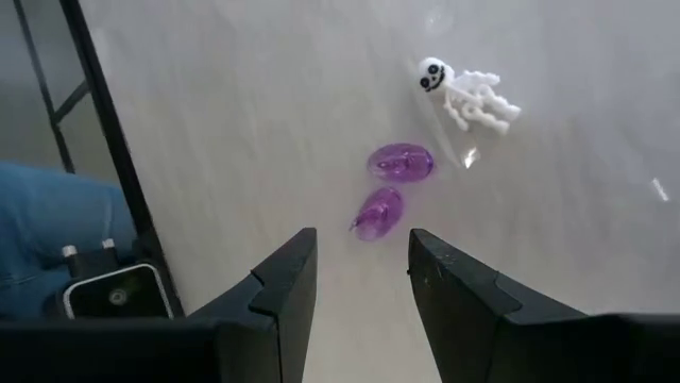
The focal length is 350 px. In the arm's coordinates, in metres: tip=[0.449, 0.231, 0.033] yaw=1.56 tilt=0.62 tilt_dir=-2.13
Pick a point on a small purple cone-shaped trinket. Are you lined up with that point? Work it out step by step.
Small purple cone-shaped trinket: at (380, 211)
Going straight down, the gripper lands at: (399, 236)
Error right in the picture ≈ -0.007 m
Error up in the picture ≈ 0.009 m
Picture right, in the arm's axes = (cos(yaw), sin(yaw)) = (cos(1.56), sin(1.56)) = (0.011, 1.000)
Picture up, in the arm's axes = (-sin(yaw), cos(yaw)) = (-1.000, 0.011)
Move = error right · picture right + error up · picture up = -0.007 · (0.011, 1.000) + 0.009 · (-1.000, 0.011) = (-0.009, -0.007) m
New position = tip + move = (0.449, 0.231) + (-0.009, -0.007) = (0.440, 0.224) m
Length of the move = √((-0.009)² + (-0.007)²) = 0.011 m
Lined up (within 0.02 m)? 0.011 < 0.02, so yes
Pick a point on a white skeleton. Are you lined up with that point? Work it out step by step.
White skeleton: at (465, 89)
Going straight down, the gripper lands at: (399, 236)
Error right in the picture ≈ 0.024 m
Error up in the picture ≈ 0.049 m
Picture right, in the arm's axes = (cos(yaw), sin(yaw)) = (cos(1.56), sin(1.56)) = (0.011, 1.000)
Picture up, in the arm's axes = (-sin(yaw), cos(yaw)) = (-1.000, 0.011)
Move = error right · picture right + error up · picture up = 0.024 · (0.011, 1.000) + 0.049 · (-1.000, 0.011) = (-0.049, 0.025) m
New position = tip + move = (0.449, 0.231) + (-0.049, 0.025) = (0.400, 0.256) m
Length of the move = √((-0.049)² + 0.025²) = 0.055 m
Lined up (within 0.02 m)? 0.055 ≥ 0.02, so no
